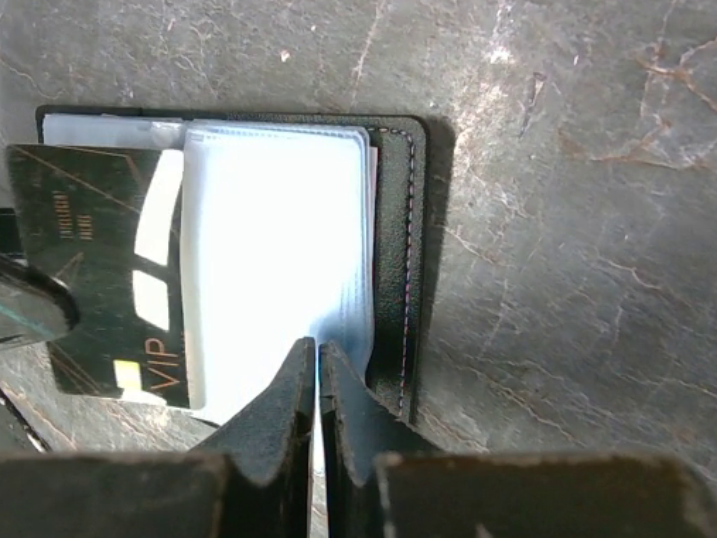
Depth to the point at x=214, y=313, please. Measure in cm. Roughly 16.2 cm from the viewpoint.
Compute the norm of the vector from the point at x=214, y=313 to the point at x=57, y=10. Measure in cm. Straight line: 12.4 cm.
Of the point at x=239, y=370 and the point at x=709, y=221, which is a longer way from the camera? The point at x=239, y=370 is further away.
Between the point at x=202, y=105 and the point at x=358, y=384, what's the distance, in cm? My estimate is 10.2 cm.
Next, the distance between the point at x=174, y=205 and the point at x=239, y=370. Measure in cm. That's roughly 5.2 cm.
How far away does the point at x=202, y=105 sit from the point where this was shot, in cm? Depth: 16.4 cm.
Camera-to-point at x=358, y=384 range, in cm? I'd say 10.8 cm.
